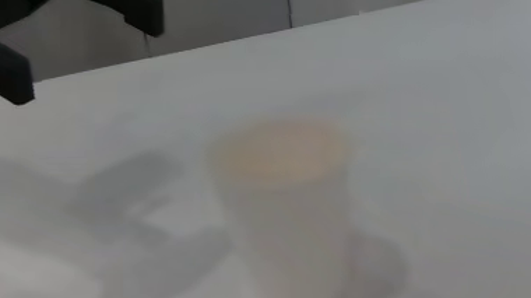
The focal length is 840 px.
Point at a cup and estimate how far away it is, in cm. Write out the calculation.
Pixel: (285, 253)
Opposite edges: (225, 217), (348, 217)
Size in the image = 348 − 225 = 123 px
Real size ≈ 5.9 cm
Distance from the camera = focal length × real size / size in the image = 840 × 5.9 / 123 = 40.3 cm
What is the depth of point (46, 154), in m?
0.60
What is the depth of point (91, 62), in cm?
208.3
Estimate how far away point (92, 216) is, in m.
0.53
